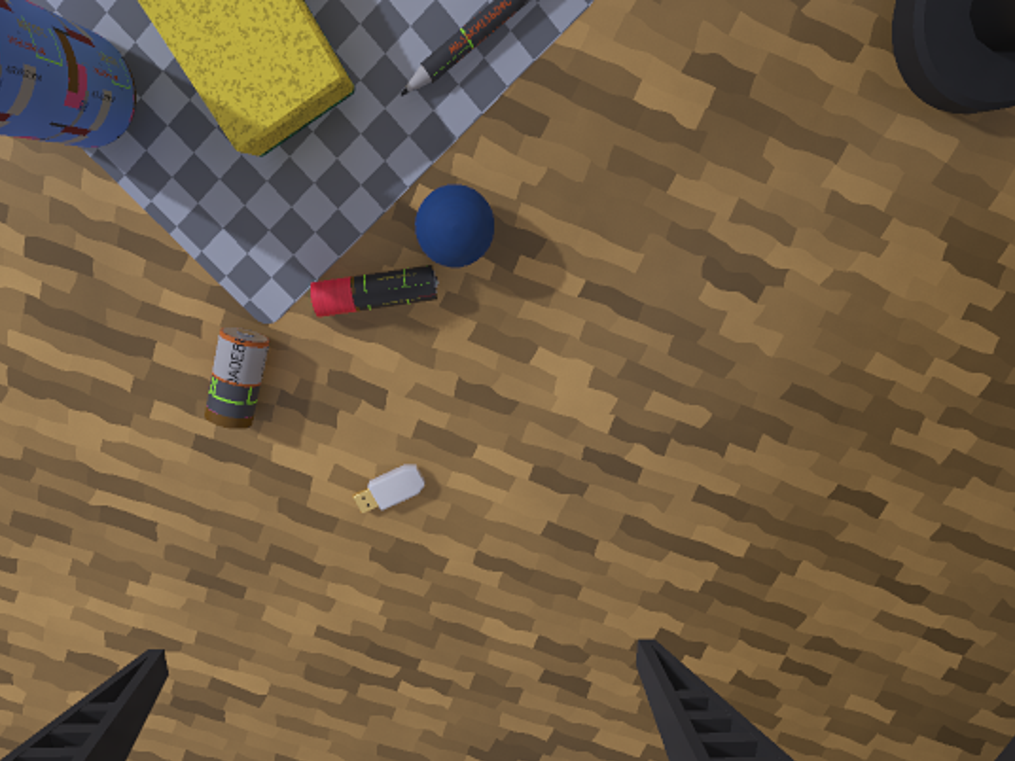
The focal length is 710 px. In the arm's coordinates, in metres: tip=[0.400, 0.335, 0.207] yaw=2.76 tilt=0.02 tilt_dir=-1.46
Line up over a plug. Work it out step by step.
Plug: pixel (391, 489)
Spot straight below the gripper: (438, 352)
Gap right in the image ≈ -0.029 m
Gap up in the image ≈ -0.078 m
Image right, in the arm's axes = (cos(yaw), sin(yaw)) = (cos(2.76), sin(2.76)) = (-0.928, 0.372)
Image up, in the arm's axes = (-sin(yaw), cos(yaw)) = (-0.372, -0.928)
Move = gap right × image right + gap up × image up = -0.029 × (-0.928, 0.372) + (-0.078) × (-0.372, -0.928) = (0.056, 0.062) m
Target = tip + move = (0.400, 0.335) + (0.056, 0.062) = (0.456, 0.397) m
Length of the move = √(0.056² + 0.062²) = 0.084 m
Lined up to begin with (within 0.02 m)? 0.084 ≥ 0.02, so no
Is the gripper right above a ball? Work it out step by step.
Ball: pixel (455, 226)
Spot straight below the gripper: (438, 352)
Gap right in the image ≈ 0.011 m
Gap up in the image ≈ 0.068 m
Image right, in the arm's axes = (cos(yaw), sin(yaw)) = (cos(2.76), sin(2.76)) = (-0.928, 0.372)
Image up, in the arm's axes = (-sin(yaw), cos(yaw)) = (-0.372, -0.928)
Move = gap right × image right + gap up × image up = 0.011 × (-0.928, 0.372) + 0.068 × (-0.372, -0.928) = (-0.036, -0.059) m
Target = tip + move = (0.400, 0.335) + (-0.036, -0.059) = (0.364, 0.276) m
Length of the move = √((-0.036)² + (-0.059)²) = 0.069 m
Lined up (within 0.02 m)? 0.069 ≥ 0.02, so no
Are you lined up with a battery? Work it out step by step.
Battery: pixel (373, 290)
Spot straight below the gripper: (438, 352)
Gap right in the image ≈ -0.032 m
Gap up in the image ≈ 0.037 m
Image right, in the arm's axes = (cos(yaw), sin(yaw)) = (cos(2.76), sin(2.76)) = (-0.928, 0.372)
Image up, in the arm's axes = (-sin(yaw), cos(yaw)) = (-0.372, -0.928)
Move = gap right × image right + gap up × image up = -0.032 × (-0.928, 0.372) + 0.037 × (-0.372, -0.928) = (0.016, -0.046) m
Target = tip + move = (0.400, 0.335) + (0.016, -0.046) = (0.416, 0.289) m
Length of the move = √(0.016² + (-0.046)²) = 0.049 m
Lined up (within 0.02 m)? 0.049 ≥ 0.02, so no
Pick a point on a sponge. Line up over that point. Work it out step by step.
Sponge: pixel (254, 65)
Spot straight below the gripper: (438, 352)
Gap right in the image ≈ -0.076 m
Gap up in the image ≈ 0.138 m
Image right, in the arm's axes = (cos(yaw), sin(yaw)) = (cos(2.76), sin(2.76)) = (-0.928, 0.372)
Image up, in the arm's axes = (-sin(yaw), cos(yaw)) = (-0.372, -0.928)
Move = gap right × image right + gap up × image up = -0.076 × (-0.928, 0.372) + 0.138 × (-0.372, -0.928) = (0.019, -0.156) m
Target = tip + move = (0.400, 0.335) + (0.019, -0.156) = (0.419, 0.179) m
Length of the move = √(0.019² + (-0.156)²) = 0.157 m
Lined up to begin with (within 0.02 m)? 0.157 ≥ 0.02, so no
